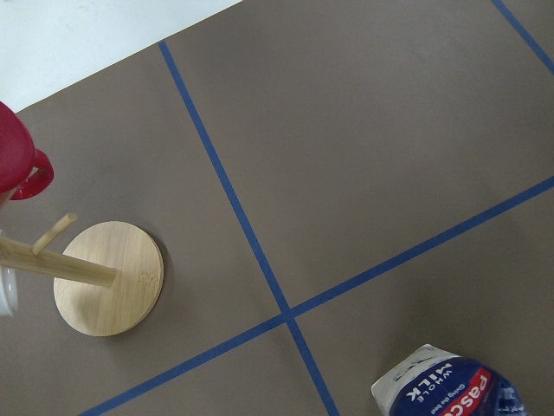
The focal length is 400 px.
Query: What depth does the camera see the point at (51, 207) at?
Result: 496 mm
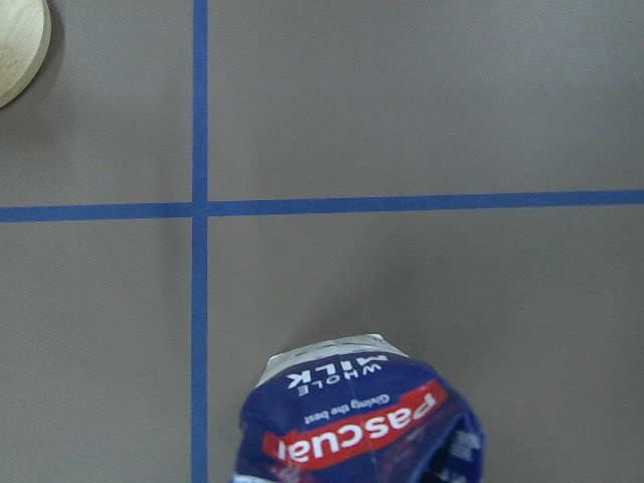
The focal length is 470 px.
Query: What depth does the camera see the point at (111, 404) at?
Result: 291 mm
